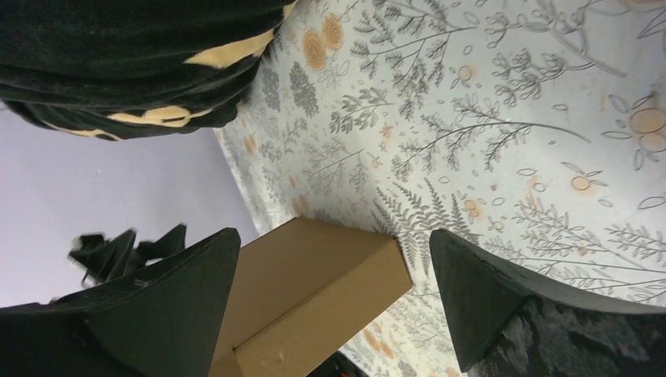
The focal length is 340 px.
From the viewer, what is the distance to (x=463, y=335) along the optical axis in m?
0.112

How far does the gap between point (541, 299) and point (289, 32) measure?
358 mm

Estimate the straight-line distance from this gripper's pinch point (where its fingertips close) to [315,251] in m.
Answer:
0.255

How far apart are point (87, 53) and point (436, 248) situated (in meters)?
0.226

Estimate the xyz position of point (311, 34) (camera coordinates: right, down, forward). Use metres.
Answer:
(-0.024, -0.153, 0.327)

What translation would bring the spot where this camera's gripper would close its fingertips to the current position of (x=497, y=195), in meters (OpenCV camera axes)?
(0.108, -0.016, 0.075)

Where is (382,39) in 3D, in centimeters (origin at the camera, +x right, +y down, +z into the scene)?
(3.4, -11.5, 25.4)

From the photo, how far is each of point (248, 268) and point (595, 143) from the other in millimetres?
375

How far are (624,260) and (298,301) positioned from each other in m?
0.232

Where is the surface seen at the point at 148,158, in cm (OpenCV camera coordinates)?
(-46.4, -8.4, 83.1)

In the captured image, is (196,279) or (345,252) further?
(345,252)

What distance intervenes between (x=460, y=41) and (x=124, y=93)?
0.775 ft

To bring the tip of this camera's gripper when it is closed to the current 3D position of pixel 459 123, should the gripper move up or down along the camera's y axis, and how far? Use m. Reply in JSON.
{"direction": "up", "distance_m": 0.064}

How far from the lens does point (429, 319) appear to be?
1.182 ft

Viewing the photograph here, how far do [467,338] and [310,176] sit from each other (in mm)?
374

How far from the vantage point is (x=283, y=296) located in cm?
32.4

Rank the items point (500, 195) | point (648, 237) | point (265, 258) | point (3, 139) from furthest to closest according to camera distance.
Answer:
point (3, 139) → point (265, 258) → point (500, 195) → point (648, 237)

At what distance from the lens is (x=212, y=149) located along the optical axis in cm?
90.6

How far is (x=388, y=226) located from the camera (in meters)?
0.355

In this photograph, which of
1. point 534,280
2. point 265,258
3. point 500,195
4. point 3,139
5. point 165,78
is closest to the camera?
point 534,280

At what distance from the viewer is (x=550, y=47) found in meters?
0.163

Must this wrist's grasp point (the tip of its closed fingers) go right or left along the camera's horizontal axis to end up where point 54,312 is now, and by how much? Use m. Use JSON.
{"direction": "left", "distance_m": 0.044}

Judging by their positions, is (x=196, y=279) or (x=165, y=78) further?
(x=165, y=78)

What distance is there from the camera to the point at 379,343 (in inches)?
20.06

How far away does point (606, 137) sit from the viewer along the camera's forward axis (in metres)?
0.159

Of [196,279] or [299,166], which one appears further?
[299,166]

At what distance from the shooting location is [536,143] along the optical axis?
0.619 feet
